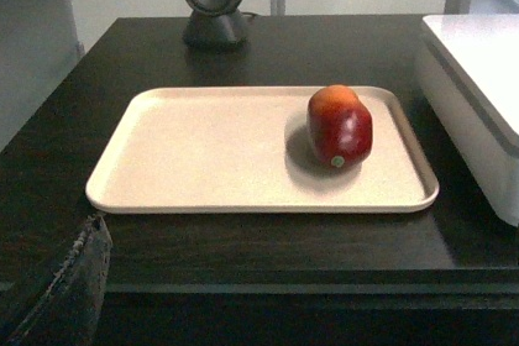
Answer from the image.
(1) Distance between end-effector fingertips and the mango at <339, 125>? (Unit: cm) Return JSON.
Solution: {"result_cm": 33.9}
